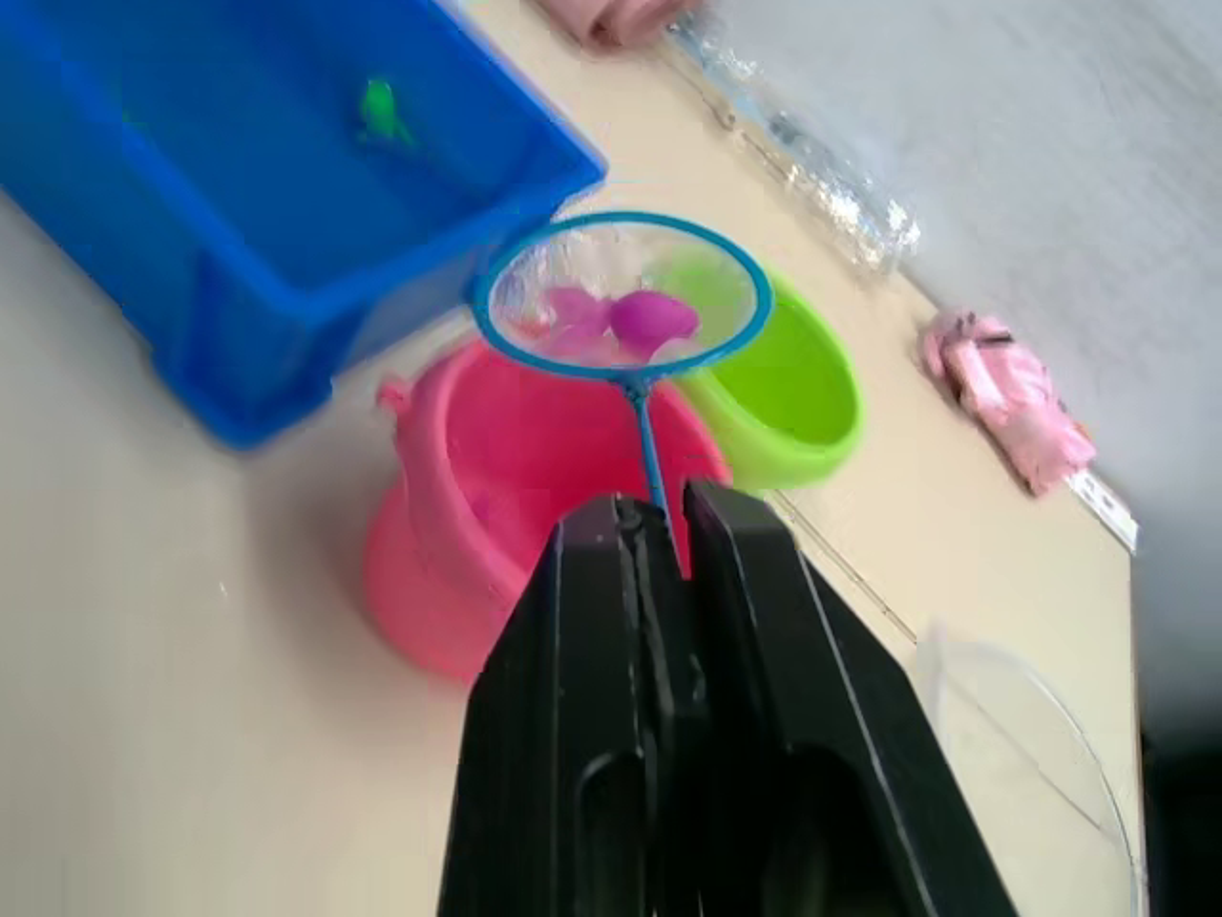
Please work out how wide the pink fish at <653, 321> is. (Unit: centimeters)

I'd say 1.8 centimeters.

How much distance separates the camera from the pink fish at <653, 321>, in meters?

The camera is 0.192 meters from the pink fish at <653, 321>.

